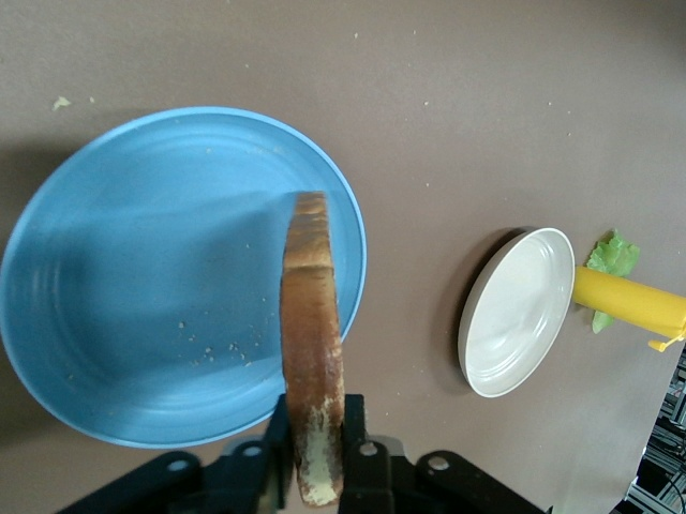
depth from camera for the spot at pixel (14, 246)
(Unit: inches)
Around 7 in.
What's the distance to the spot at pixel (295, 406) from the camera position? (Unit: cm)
13 cm.
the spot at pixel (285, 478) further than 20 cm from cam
no
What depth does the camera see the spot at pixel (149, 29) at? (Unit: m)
0.20 m or so.
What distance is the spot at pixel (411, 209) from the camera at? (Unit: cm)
Roughly 35 cm.
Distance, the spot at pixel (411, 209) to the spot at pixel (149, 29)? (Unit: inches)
approx 9 in
